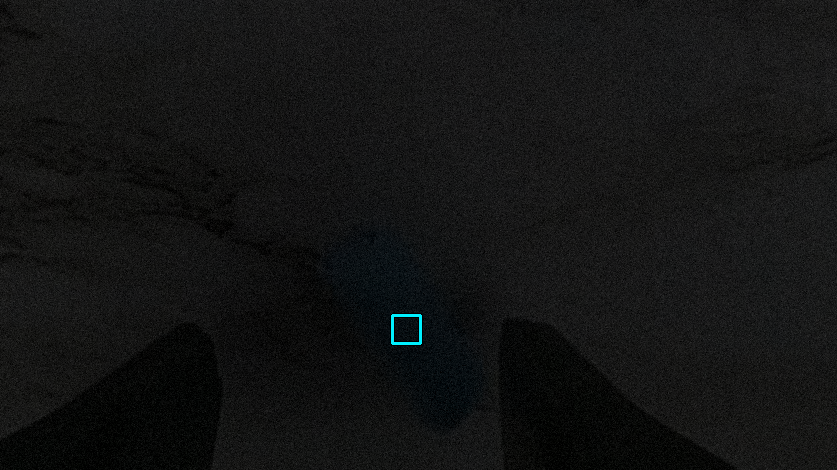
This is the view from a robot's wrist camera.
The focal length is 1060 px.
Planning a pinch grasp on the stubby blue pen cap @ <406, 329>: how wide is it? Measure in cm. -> Around 1.3 centimeters
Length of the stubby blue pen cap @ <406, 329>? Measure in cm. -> Around 3.2 centimeters
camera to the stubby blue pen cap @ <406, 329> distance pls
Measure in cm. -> Around 15.1 centimeters
